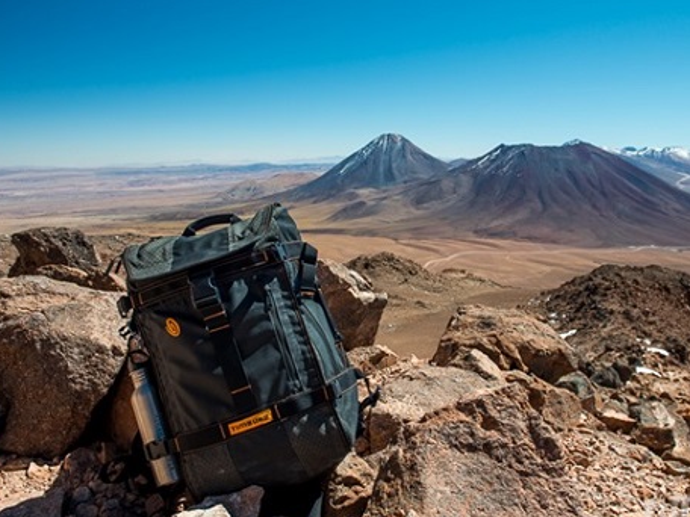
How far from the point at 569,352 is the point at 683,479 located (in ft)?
7.15

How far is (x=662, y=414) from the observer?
139 inches

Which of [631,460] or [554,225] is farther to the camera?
[554,225]

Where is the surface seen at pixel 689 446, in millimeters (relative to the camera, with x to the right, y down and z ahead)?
(2164, 1185, 3391)

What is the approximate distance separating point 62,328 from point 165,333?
0.84 metres

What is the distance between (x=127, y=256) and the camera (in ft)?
6.20

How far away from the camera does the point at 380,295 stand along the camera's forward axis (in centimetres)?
494

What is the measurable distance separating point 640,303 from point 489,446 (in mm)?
8690

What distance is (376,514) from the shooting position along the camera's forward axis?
5.07 ft

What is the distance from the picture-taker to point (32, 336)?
7.66 ft

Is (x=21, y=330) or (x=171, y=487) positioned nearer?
(x=171, y=487)

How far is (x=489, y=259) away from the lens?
35.8 m

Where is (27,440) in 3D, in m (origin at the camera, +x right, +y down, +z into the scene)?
(-1.21, 0.70, 2.26)

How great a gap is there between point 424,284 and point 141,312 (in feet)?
46.8

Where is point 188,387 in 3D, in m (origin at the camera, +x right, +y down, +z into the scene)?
(-0.47, 0.39, 1.76)

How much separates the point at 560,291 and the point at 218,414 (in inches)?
418

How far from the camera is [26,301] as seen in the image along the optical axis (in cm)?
292

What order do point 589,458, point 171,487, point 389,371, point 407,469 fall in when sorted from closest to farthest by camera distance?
point 407,469, point 171,487, point 589,458, point 389,371

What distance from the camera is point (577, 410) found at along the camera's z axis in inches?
117

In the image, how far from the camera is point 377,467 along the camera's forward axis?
2.02 m

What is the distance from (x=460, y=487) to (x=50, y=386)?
5.34ft

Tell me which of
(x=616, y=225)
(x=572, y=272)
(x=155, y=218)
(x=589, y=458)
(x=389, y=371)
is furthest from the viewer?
(x=155, y=218)

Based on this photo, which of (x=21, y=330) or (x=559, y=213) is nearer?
(x=21, y=330)
